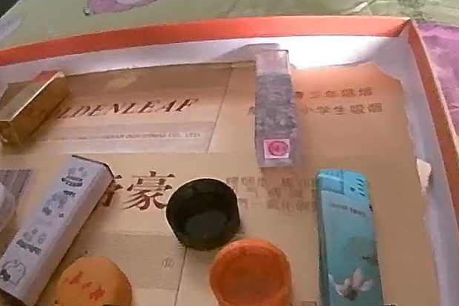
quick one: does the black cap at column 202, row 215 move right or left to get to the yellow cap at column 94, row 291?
left
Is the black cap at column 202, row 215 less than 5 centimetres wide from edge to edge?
yes
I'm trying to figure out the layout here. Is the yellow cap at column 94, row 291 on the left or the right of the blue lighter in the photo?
left
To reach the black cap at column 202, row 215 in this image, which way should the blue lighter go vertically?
up
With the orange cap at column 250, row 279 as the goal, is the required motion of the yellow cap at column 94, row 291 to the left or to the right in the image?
right
